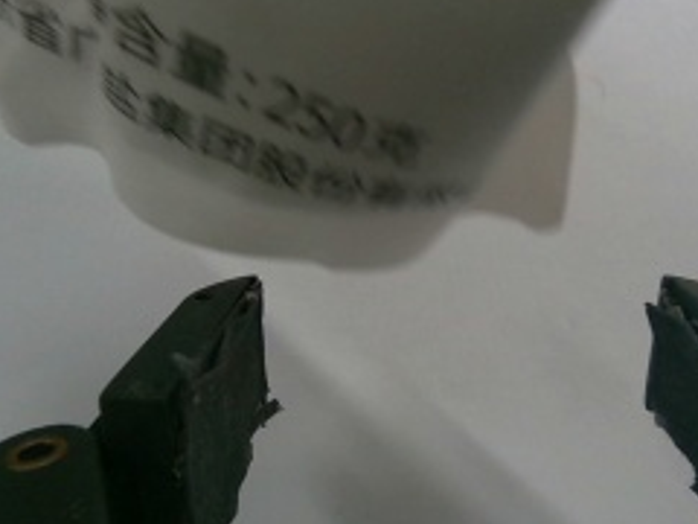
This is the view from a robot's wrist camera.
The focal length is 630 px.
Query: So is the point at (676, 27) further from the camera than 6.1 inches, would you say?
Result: yes
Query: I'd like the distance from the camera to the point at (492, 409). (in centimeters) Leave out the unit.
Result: 13.9
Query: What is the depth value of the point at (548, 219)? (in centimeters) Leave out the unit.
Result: 18.3
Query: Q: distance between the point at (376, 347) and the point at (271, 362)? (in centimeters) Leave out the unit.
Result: 2.4
